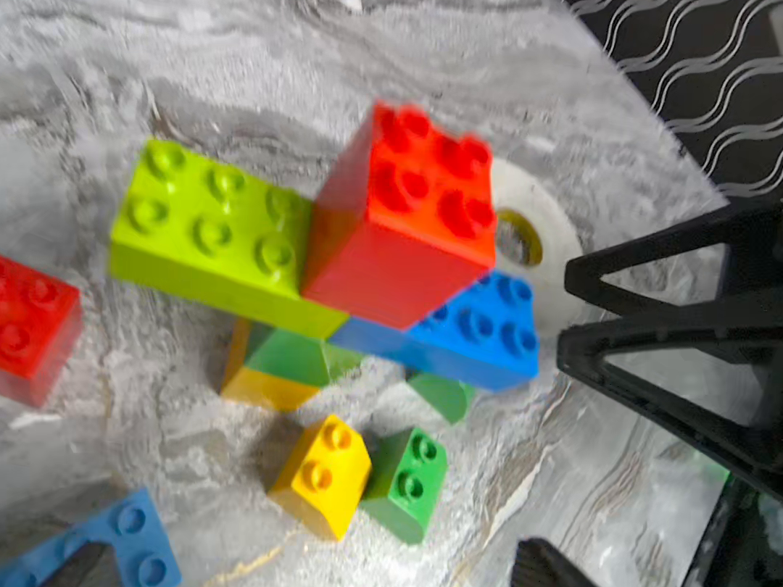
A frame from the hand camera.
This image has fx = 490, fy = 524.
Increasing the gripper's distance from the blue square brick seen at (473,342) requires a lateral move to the left.
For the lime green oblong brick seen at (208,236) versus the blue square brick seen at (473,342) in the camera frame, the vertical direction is up.
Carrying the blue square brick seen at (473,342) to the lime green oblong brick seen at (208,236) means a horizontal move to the left in the frame.
